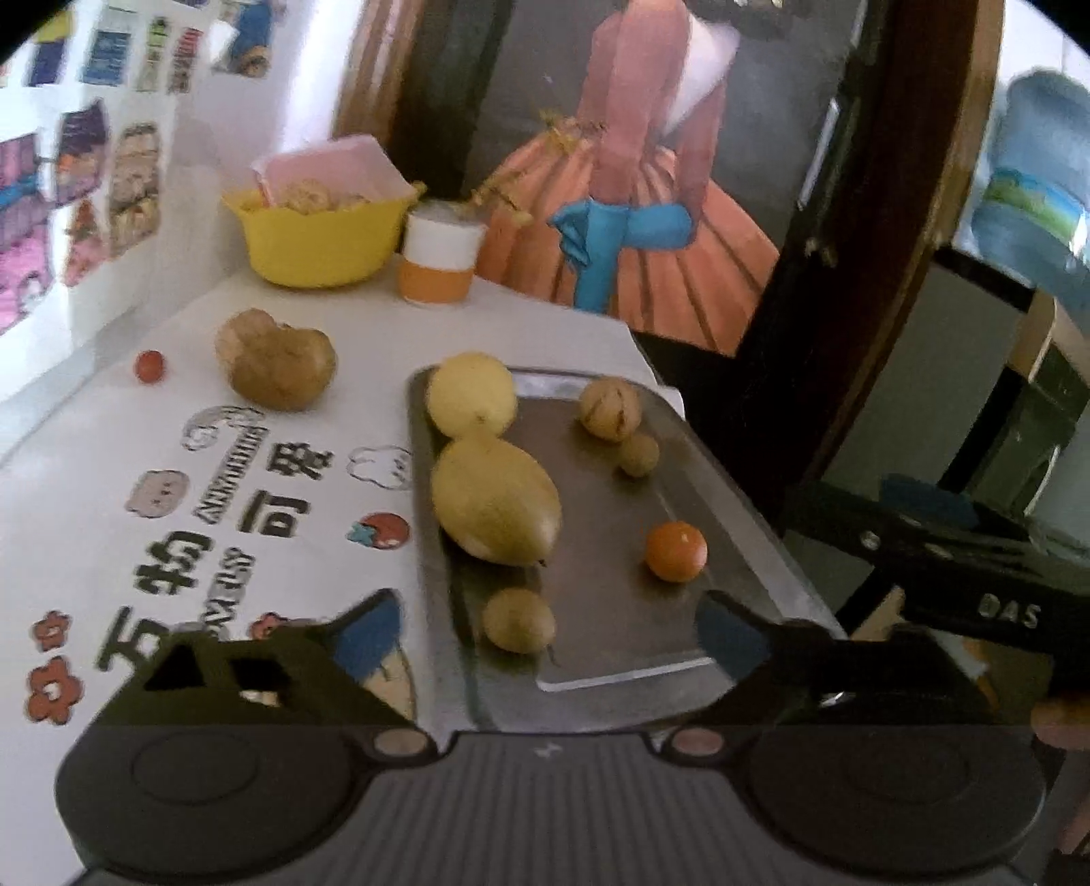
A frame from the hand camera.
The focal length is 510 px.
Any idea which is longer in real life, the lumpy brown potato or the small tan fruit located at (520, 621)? lumpy brown potato
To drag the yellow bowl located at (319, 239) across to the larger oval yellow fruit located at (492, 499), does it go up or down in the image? down
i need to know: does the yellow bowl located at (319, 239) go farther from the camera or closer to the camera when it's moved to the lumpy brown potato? closer
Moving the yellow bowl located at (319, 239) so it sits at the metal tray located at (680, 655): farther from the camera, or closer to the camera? closer
